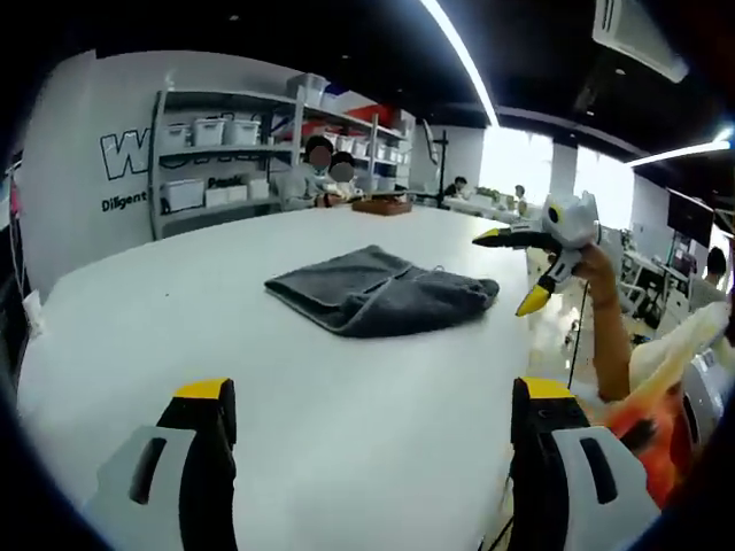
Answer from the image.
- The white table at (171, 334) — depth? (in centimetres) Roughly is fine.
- approx. 28 centimetres
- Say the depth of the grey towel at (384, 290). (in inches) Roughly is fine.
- approx. 15 inches
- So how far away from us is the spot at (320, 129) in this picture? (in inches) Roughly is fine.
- approx. 119 inches
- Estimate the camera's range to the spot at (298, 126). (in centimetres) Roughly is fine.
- approx. 215 centimetres
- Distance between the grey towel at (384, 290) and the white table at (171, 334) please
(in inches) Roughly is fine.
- approx. 14 inches
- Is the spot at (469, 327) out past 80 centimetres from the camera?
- no
